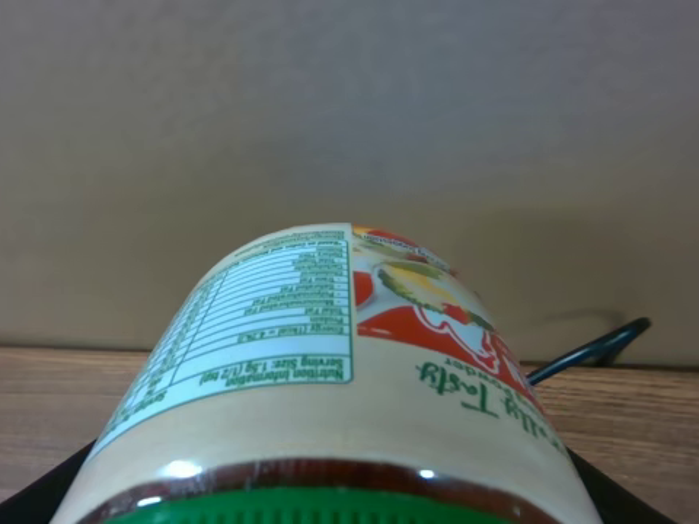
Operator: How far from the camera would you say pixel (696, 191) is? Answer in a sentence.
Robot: It's roughly 14.1 cm from the lens.
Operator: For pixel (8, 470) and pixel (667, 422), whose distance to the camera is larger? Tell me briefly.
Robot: Looks like pixel (8, 470).
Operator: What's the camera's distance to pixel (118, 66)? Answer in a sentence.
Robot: It's 13.8 cm away.
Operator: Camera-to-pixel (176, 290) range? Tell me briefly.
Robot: Estimated at 25.2 cm.
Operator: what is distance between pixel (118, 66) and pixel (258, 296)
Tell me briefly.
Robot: Looks like 10.6 cm.
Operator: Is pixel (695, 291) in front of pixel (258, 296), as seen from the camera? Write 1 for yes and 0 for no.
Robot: 0
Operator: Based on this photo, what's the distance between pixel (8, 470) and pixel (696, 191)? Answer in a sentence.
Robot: The distance is about 41.6 cm.
